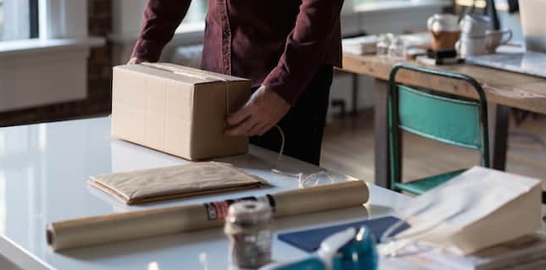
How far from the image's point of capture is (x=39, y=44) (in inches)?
183

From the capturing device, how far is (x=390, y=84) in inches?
131

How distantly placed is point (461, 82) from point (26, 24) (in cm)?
231

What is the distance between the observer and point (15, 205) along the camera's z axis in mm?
1878

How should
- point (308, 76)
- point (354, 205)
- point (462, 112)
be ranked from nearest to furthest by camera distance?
point (354, 205), point (308, 76), point (462, 112)

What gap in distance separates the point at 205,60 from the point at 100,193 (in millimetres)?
802

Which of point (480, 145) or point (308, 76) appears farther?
point (480, 145)

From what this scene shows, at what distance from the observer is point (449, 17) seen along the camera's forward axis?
12.2 feet

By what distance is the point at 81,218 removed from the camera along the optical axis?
5.57 feet

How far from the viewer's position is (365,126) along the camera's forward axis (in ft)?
19.3

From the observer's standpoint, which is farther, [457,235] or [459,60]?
[459,60]

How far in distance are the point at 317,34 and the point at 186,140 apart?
381 mm

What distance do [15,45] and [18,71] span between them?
12cm

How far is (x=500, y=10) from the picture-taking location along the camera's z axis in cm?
618

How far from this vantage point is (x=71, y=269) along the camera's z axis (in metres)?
1.57

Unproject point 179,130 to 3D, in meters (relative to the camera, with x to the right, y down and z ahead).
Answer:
(-0.20, -0.01, 2.17)

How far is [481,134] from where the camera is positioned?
10.1 ft

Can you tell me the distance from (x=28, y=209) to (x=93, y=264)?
318mm

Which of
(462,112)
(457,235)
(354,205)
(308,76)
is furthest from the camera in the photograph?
(462,112)

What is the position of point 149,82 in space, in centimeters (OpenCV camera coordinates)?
(-28, -12, 224)

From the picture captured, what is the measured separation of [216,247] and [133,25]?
3.47 meters

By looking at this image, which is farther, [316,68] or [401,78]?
[401,78]

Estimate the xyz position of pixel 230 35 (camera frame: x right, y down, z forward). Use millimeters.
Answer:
(-106, -248, 2505)
